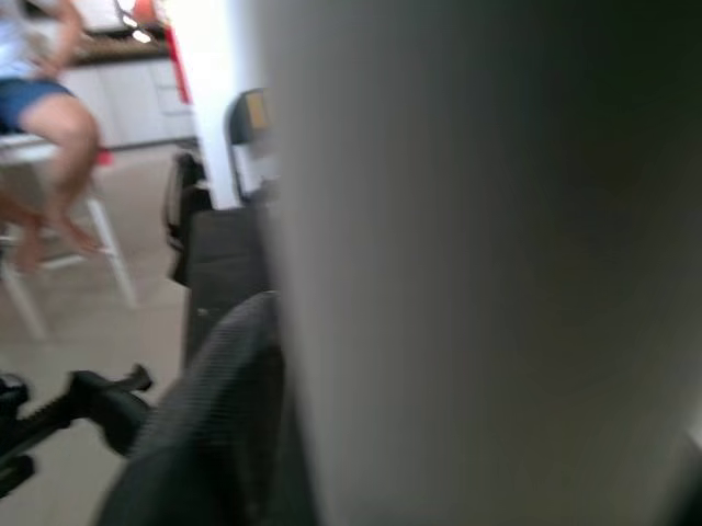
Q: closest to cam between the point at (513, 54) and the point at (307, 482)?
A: point at (513, 54)
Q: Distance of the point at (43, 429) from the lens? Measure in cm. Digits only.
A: 20.4
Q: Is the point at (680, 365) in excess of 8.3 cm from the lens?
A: no
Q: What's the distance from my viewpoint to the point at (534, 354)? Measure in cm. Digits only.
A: 5.3
